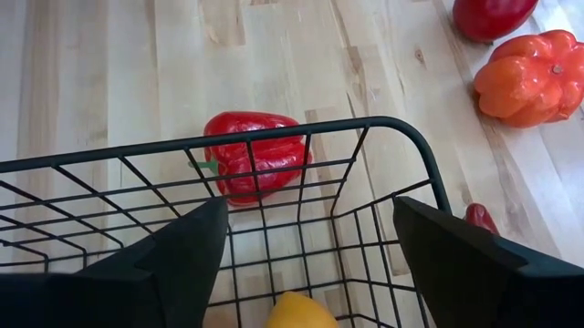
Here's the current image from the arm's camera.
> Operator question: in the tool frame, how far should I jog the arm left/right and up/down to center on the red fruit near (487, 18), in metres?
It's 0.172 metres to the right and 0.084 metres up.
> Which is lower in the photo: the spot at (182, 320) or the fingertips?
In the photo, the spot at (182, 320) appears lower than the fingertips.
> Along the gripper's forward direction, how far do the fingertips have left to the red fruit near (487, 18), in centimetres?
Still 20.4 centimetres.
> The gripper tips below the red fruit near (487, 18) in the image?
Yes.
